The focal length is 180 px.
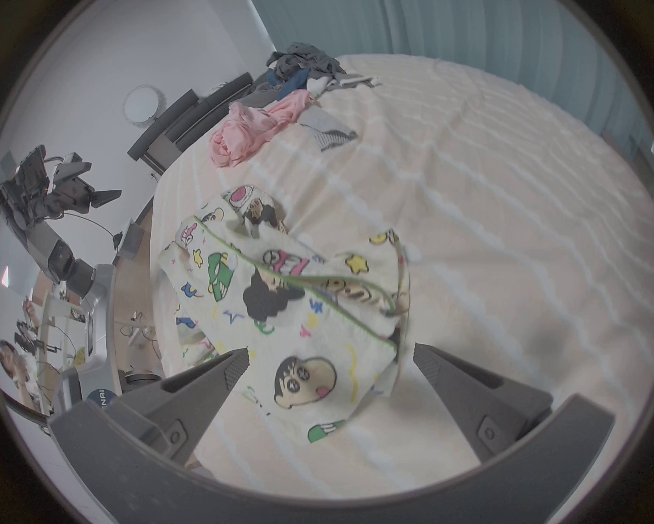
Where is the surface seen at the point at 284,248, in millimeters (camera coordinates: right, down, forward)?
(-46, -15, 188)

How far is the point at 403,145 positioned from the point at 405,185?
87 millimetres

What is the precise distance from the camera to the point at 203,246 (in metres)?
0.174

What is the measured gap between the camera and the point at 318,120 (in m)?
0.314

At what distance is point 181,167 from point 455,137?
0.929m

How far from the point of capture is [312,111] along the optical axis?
33.9 cm

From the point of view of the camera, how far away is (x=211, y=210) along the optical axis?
0.748 ft

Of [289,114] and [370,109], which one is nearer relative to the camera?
[370,109]

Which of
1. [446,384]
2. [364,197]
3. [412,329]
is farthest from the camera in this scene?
[364,197]

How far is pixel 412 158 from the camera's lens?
21.0 cm

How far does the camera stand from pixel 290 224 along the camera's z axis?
224 mm

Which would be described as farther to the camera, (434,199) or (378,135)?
(378,135)

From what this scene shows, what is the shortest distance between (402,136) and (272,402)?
0.372 meters

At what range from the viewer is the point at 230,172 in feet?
1.171

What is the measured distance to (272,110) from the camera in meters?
0.348

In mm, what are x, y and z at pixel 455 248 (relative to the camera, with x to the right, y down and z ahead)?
(130, -13, 154)

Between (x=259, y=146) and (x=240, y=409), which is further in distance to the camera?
(x=259, y=146)

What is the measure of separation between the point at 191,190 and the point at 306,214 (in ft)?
1.363

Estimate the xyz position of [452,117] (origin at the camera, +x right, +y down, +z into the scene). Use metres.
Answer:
(0.238, -0.272, 0.228)

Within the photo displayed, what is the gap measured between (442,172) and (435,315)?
181 mm

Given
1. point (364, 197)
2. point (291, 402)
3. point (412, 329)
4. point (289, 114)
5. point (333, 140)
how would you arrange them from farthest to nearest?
point (289, 114) → point (333, 140) → point (364, 197) → point (412, 329) → point (291, 402)

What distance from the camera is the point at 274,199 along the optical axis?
0.843 ft

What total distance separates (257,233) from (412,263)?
0.566 feet
